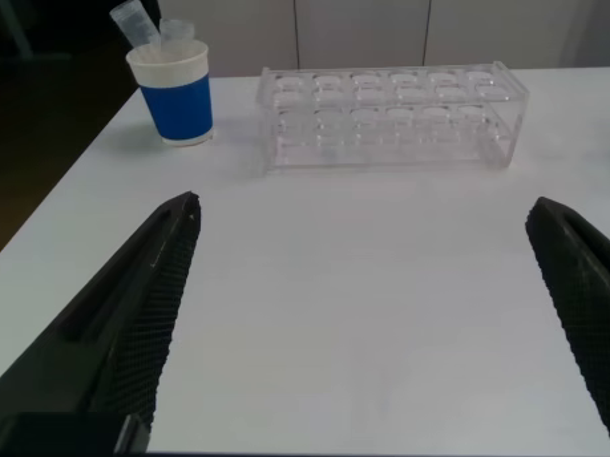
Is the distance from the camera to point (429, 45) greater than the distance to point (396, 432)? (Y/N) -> Y
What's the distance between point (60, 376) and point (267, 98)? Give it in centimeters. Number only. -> 34.4
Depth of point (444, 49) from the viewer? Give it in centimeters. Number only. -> 126.4
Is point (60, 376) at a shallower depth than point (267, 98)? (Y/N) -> Y
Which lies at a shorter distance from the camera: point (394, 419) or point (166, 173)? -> point (394, 419)
